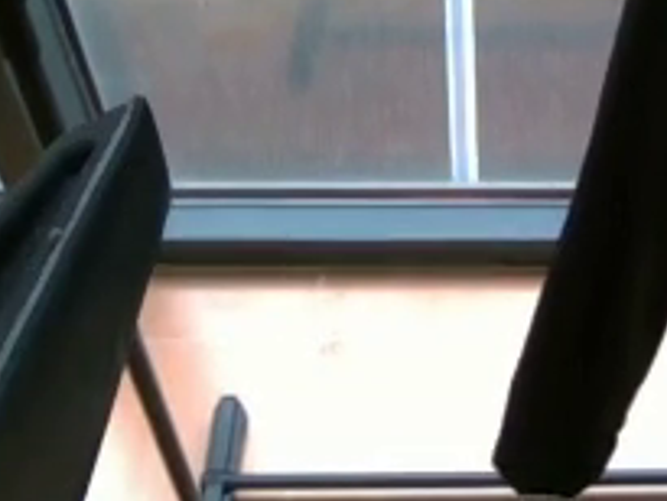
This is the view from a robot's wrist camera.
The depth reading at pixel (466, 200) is 5.4 feet.
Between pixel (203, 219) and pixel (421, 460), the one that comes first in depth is pixel (421, 460).
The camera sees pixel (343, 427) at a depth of 4.8 feet.
